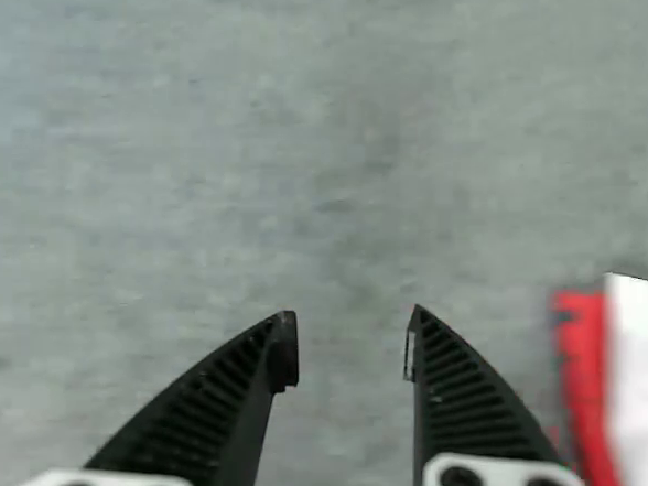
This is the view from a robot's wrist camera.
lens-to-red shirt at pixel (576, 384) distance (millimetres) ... 265
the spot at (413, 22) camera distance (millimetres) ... 295
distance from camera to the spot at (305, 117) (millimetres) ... 276
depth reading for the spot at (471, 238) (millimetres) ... 279
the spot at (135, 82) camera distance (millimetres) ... 266
